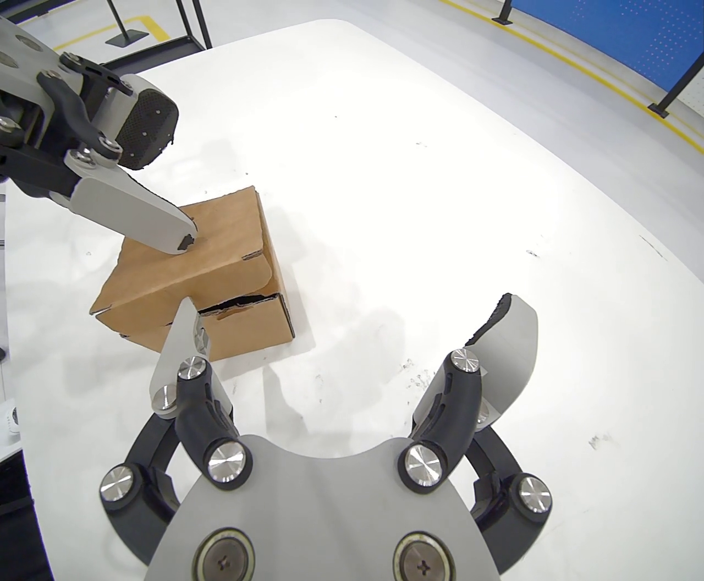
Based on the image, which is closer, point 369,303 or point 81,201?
point 81,201

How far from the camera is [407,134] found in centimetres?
31.8

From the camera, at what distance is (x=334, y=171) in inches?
11.49

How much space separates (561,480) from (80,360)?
0.370m

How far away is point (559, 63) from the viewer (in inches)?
64.63

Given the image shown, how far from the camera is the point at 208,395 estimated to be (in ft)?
0.266

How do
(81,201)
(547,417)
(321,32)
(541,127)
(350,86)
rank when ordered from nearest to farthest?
(81,201)
(547,417)
(350,86)
(321,32)
(541,127)

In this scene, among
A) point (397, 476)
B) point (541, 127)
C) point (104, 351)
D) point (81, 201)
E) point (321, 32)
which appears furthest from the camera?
point (541, 127)

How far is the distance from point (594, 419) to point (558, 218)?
0.191 m

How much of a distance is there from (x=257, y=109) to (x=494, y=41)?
2476 millimetres

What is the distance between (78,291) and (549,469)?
15.90 inches

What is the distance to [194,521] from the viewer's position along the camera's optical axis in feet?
0.167

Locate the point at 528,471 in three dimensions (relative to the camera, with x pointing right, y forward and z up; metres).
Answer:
(0.133, 0.170, -0.124)

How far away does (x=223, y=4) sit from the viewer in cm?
206.2

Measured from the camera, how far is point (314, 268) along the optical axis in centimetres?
23.9

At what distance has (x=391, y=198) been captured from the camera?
10.77 inches

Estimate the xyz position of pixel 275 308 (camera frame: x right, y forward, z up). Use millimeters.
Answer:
(-37, 160, -12)

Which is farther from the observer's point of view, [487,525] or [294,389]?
[294,389]

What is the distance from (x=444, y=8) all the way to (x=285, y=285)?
3135mm

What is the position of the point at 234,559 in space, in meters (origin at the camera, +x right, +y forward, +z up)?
(-0.018, 0.046, -0.049)

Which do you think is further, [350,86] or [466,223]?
[350,86]

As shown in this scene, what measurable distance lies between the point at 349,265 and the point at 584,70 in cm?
270.8

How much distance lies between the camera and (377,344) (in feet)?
0.687
